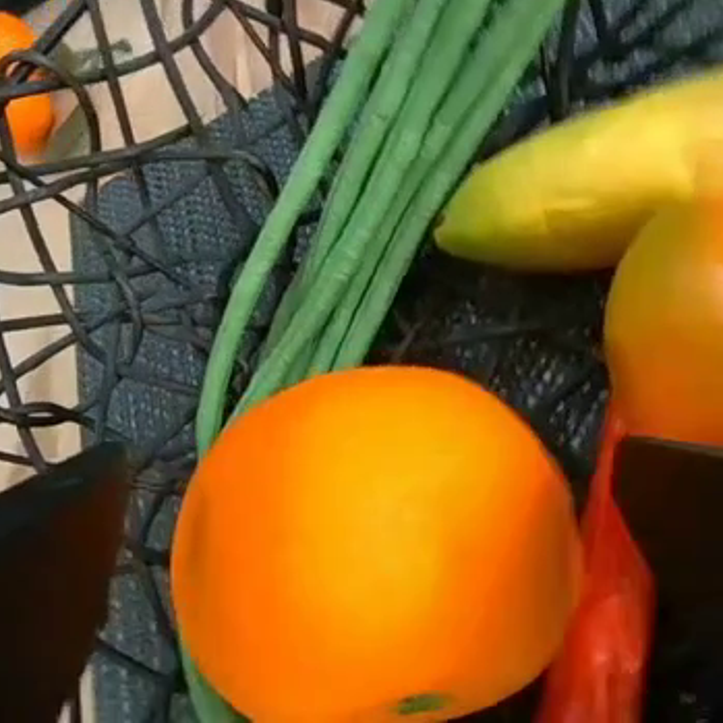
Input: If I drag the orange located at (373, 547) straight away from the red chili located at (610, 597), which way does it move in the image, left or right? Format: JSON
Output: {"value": "left"}
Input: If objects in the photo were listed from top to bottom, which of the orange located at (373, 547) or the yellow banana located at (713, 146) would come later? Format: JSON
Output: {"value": "the orange"}
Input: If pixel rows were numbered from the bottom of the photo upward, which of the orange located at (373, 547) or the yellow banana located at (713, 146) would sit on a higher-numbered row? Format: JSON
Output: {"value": "the yellow banana"}
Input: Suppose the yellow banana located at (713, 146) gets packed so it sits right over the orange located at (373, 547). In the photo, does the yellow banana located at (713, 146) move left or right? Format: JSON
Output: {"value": "left"}
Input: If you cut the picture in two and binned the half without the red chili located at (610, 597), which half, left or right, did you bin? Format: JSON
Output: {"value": "left"}
